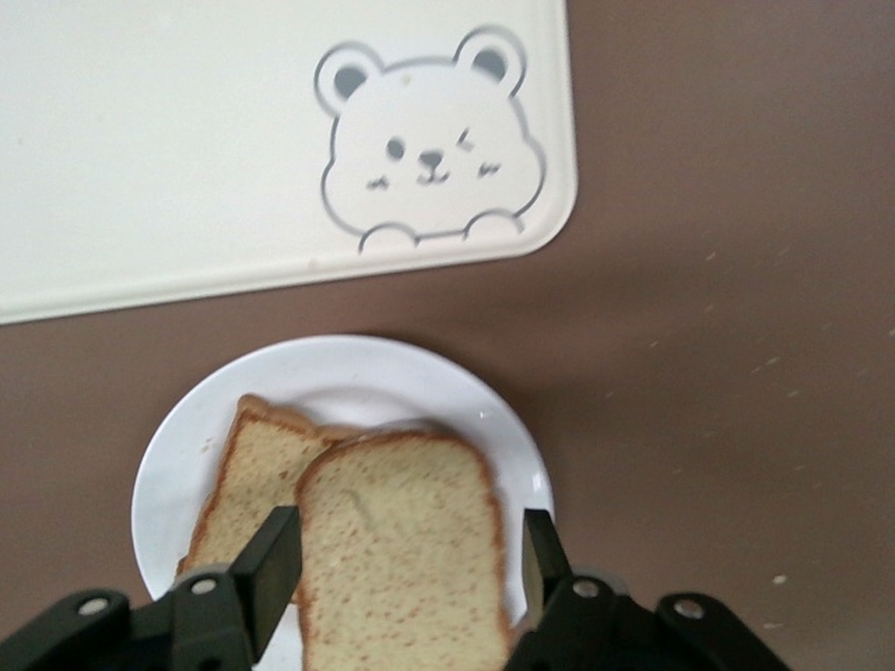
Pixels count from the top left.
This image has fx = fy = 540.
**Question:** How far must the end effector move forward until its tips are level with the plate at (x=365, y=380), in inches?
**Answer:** Approx. 5 in.

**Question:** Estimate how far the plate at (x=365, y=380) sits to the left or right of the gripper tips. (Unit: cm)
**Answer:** 3 cm to the left, approximately.

